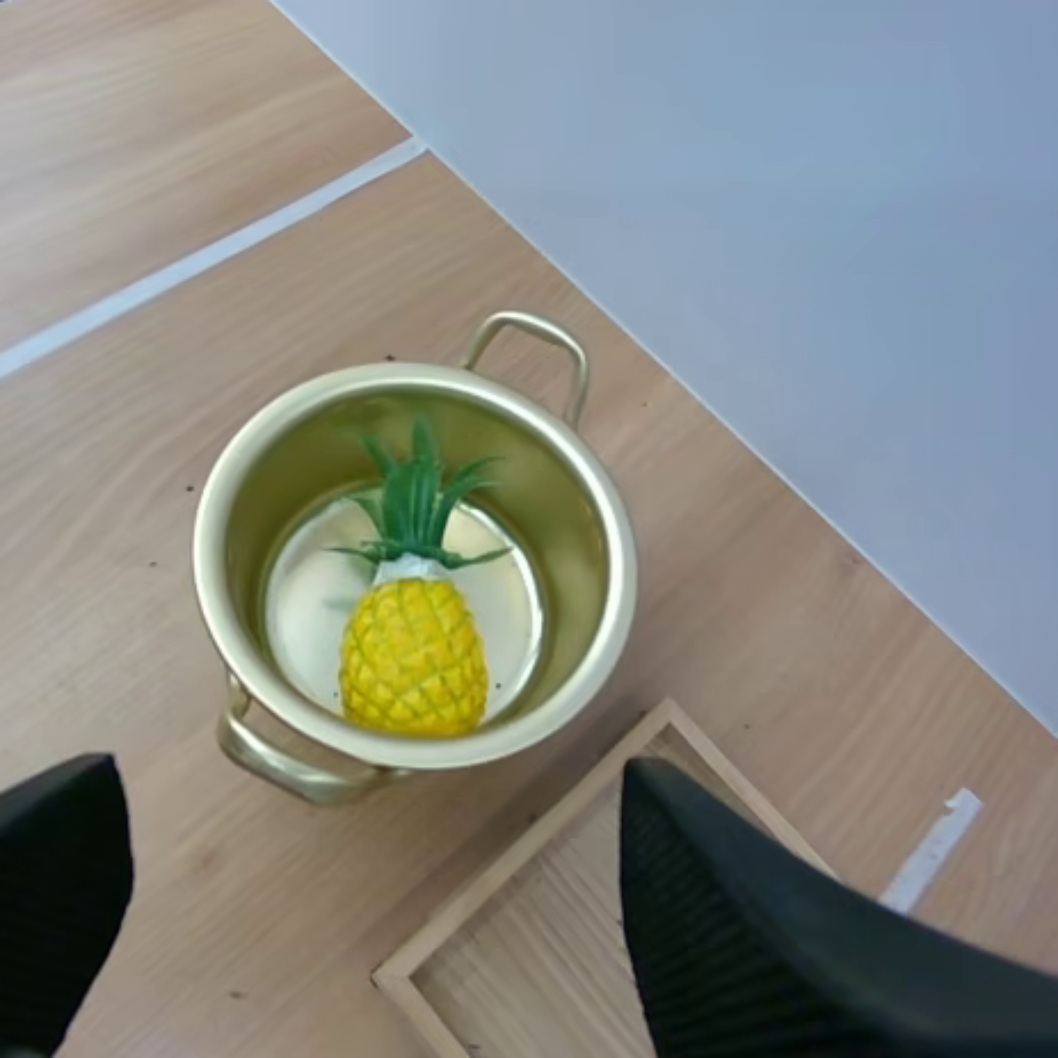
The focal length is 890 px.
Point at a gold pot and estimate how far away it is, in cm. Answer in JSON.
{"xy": [551, 604], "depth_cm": 39.1}
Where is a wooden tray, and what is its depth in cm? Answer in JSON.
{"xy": [517, 990], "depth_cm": 32.8}
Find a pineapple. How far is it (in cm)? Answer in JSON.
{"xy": [414, 672], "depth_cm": 32.0}
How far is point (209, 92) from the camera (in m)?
0.51
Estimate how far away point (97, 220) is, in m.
0.46
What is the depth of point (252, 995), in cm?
31.9
